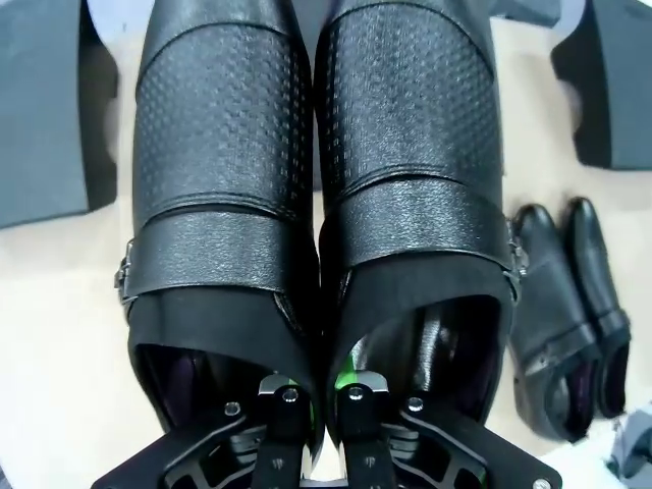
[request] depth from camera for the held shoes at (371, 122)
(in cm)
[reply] ~10.9 centimetres
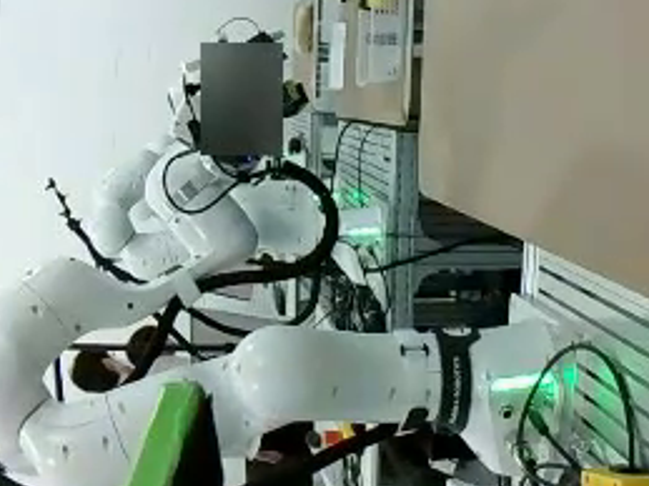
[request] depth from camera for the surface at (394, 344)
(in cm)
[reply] ~105.7 centimetres
